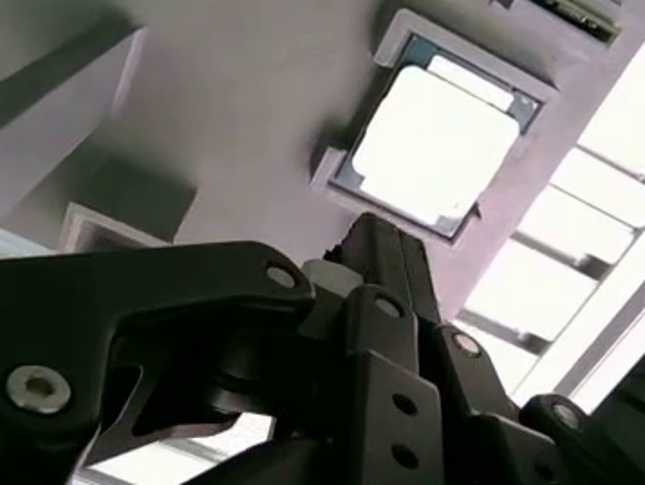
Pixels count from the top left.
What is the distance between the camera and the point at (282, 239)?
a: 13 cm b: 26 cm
b
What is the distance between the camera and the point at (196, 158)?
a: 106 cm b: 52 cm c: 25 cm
c
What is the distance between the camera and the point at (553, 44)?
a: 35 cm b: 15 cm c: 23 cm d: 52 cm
c
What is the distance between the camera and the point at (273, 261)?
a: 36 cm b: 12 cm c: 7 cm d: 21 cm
b
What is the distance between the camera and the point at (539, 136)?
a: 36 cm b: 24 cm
b
